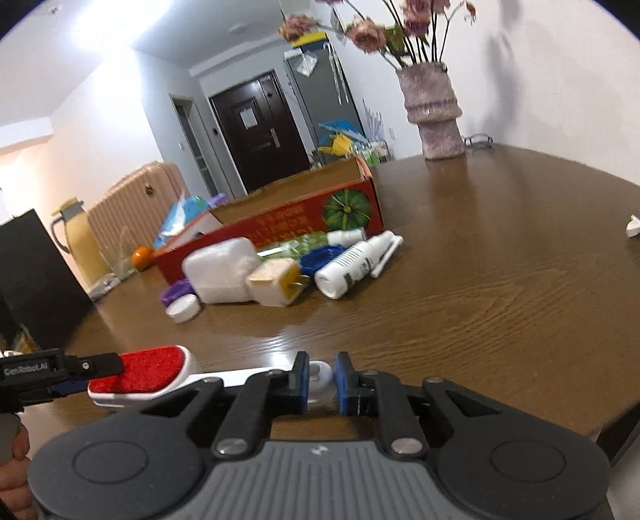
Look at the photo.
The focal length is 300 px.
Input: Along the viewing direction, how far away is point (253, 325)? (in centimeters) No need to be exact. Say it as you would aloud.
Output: twenty-eight centimetres
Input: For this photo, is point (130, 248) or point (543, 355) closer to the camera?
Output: point (543, 355)
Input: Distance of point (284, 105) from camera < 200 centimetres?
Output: no
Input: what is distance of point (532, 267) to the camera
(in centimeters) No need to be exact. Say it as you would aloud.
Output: twenty centimetres
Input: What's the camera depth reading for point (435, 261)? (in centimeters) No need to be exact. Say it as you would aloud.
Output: twenty-six centimetres
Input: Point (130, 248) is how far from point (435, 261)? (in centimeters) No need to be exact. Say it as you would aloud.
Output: seventy-seven centimetres
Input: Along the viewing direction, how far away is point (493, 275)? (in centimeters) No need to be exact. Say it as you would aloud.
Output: twenty-two centimetres
